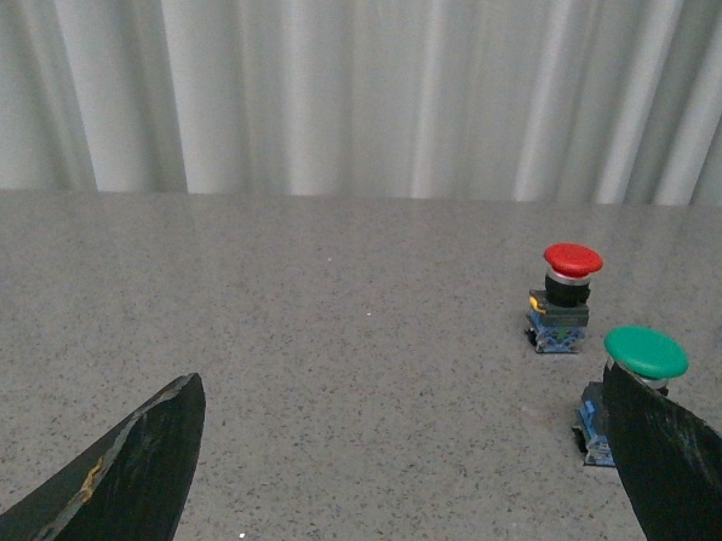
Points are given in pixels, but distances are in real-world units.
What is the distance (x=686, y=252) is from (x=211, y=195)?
1.881ft

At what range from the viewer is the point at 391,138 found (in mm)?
635

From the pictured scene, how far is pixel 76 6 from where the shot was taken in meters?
0.556

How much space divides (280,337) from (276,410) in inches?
3.12

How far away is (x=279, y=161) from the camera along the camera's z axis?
654 millimetres

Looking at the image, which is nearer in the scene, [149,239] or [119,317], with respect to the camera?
[119,317]

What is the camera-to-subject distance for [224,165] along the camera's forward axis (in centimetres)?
65.3

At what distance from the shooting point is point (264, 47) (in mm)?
597

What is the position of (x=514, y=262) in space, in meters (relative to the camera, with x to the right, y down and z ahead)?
(0.155, -0.008, 0.495)

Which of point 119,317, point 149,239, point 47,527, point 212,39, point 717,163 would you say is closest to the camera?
point 47,527

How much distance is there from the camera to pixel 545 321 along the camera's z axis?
0.348m

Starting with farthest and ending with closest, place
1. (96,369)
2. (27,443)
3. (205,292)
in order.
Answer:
(205,292) > (96,369) > (27,443)

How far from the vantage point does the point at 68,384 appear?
319mm

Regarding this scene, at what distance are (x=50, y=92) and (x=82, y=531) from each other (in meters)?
0.744

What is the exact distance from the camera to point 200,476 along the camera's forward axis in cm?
25.8

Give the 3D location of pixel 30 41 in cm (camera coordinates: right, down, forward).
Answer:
(-42.1, -29.2, 60.9)

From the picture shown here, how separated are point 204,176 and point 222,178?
2.4 cm

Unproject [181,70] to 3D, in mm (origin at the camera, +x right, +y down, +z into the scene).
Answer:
(-218, -242, 583)

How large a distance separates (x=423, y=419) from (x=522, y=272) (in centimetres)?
22.9

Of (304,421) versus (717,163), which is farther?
(717,163)

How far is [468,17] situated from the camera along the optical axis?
1.871 ft

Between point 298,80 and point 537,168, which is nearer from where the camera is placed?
point 298,80

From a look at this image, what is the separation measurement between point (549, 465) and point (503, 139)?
468mm
